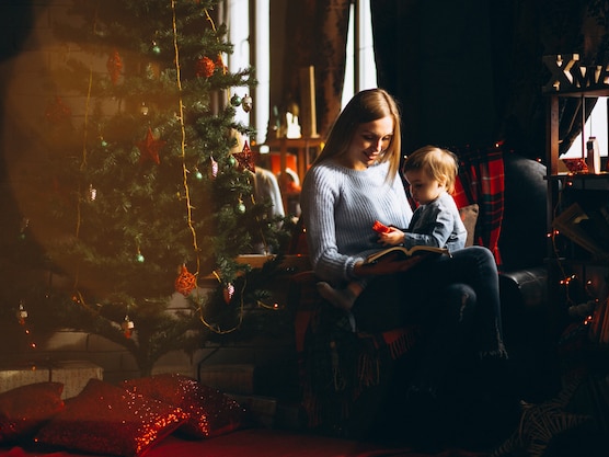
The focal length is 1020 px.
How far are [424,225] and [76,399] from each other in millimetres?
1395

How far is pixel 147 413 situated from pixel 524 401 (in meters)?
1.36

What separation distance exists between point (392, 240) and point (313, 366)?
0.52 meters

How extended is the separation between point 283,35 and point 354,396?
5.70 meters

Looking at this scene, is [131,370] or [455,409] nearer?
[455,409]

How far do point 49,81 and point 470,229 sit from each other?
179 cm

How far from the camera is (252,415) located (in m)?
3.87

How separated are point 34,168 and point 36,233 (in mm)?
422

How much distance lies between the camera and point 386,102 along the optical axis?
3.67m

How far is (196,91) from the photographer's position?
3.98 metres

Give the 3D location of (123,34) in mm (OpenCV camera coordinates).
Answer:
(-701, -750, 3944)

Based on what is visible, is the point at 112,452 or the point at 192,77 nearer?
the point at 112,452

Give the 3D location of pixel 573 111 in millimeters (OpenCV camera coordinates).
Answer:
(1186, -517, 4471)

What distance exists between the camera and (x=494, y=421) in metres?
3.48

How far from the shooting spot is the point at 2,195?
4.36 metres

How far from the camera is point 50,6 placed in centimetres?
440

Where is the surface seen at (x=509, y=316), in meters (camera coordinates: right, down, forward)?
(0.76, 0.32, 3.73)

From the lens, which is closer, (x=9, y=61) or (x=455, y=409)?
(x=455, y=409)

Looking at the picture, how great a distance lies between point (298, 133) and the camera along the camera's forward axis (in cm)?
734

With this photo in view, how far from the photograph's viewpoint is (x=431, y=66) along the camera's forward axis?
5.57 metres

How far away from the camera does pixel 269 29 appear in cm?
887
